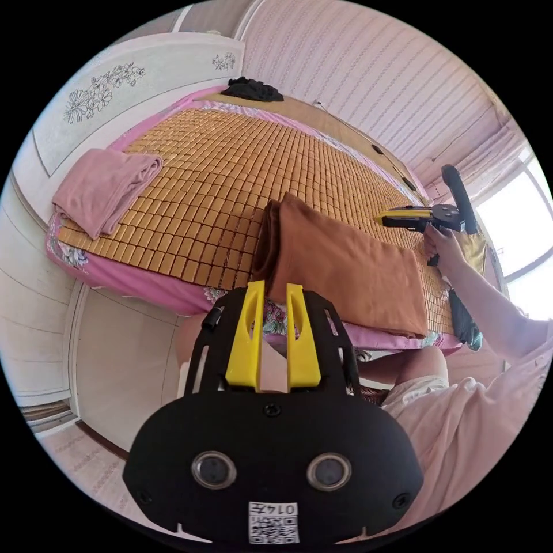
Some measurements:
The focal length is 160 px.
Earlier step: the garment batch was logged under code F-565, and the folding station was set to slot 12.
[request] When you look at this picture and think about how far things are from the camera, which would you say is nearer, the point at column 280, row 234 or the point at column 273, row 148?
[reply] The point at column 280, row 234
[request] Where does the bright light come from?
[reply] Bright daylight comes in through the window on the right.
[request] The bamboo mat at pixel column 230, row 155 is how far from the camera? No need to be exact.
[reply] About 17 inches
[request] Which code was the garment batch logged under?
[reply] The garment batch was logged under code F-565.
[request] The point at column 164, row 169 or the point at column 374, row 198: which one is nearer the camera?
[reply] The point at column 164, row 169
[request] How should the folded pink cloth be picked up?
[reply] Grip gently, keeping the folds together.
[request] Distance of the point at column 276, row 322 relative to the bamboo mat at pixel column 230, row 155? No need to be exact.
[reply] About 21 inches
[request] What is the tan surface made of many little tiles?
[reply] It is a bamboo-style sleeping mat laid on the bed.
